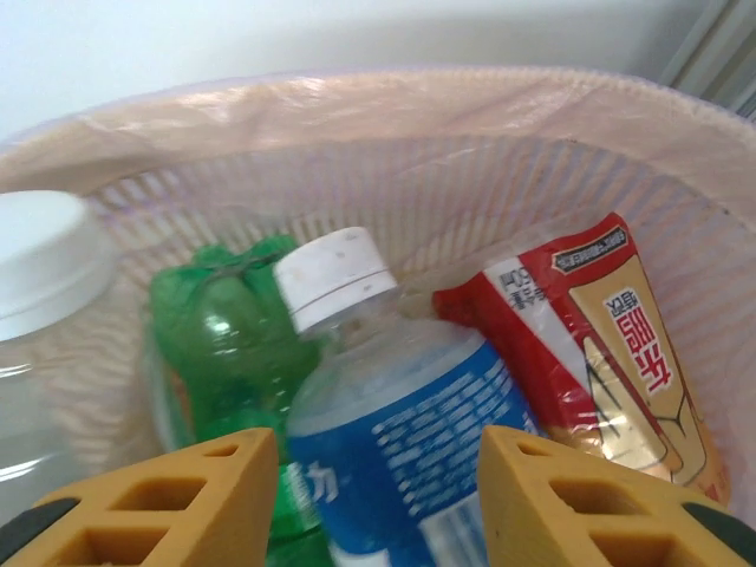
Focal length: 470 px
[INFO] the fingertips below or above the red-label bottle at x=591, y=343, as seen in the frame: Below
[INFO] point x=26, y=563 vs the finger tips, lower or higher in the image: Lower
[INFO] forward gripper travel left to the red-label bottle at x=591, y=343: 3.7 cm
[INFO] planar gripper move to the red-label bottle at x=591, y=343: Right: 5.7 cm / up: 0.1 cm
